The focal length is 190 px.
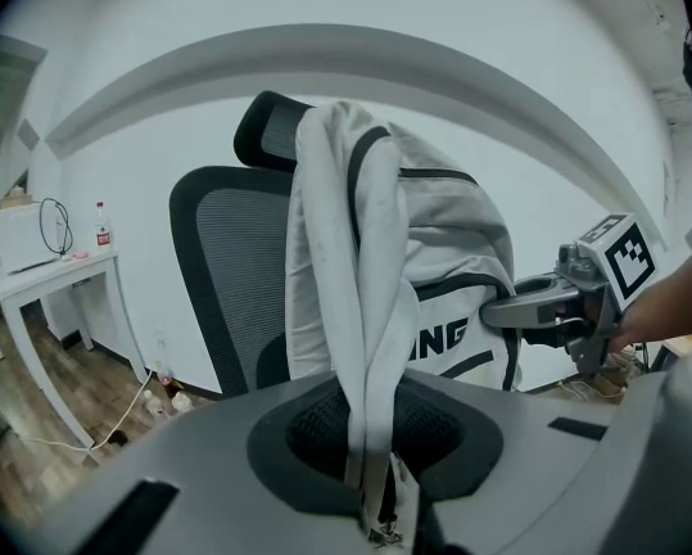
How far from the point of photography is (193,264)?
0.264 m

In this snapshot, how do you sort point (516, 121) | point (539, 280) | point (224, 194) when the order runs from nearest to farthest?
point (539, 280)
point (224, 194)
point (516, 121)

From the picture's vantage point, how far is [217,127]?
477 millimetres

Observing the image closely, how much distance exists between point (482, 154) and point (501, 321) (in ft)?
2.067

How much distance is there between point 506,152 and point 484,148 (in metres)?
0.098

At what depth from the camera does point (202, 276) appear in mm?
275

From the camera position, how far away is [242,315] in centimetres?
31.1

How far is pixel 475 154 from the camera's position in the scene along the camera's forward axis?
0.486m

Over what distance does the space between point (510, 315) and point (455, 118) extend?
658 mm

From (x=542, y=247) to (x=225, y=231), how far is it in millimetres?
1006

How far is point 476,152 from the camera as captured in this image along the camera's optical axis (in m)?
0.483

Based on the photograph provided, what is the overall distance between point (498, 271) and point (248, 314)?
36.1cm

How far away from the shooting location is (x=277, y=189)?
33.2 cm

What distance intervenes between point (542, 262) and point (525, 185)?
319 millimetres

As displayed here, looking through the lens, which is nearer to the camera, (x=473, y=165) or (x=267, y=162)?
(x=267, y=162)

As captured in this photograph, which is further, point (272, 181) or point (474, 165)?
point (474, 165)

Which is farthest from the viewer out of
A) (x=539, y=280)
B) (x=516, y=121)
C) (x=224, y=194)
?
(x=516, y=121)

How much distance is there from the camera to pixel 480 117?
1.462 ft

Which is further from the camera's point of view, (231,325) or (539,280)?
(231,325)

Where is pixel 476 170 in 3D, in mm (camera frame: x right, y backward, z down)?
(420, -499, -353)

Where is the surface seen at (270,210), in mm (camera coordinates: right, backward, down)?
(-137, -329, -120)

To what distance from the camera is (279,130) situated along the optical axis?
0.301 metres

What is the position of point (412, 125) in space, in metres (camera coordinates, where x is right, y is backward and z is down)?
(0.194, -0.476, -0.465)
